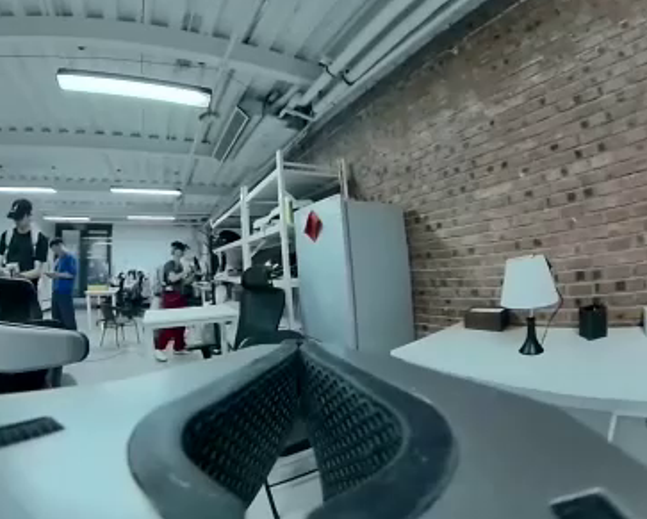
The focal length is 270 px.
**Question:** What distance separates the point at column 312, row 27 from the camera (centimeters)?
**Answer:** 160.2 cm.

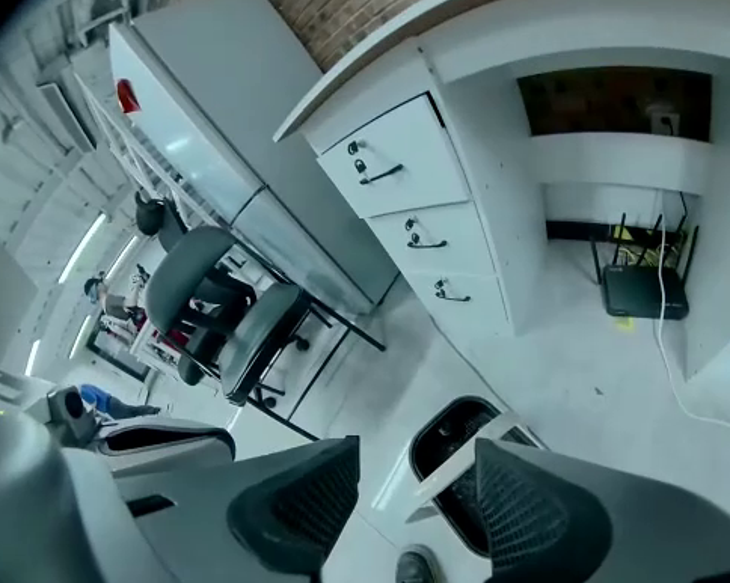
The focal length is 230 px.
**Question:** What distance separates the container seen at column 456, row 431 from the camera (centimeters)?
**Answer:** 37.4 cm.

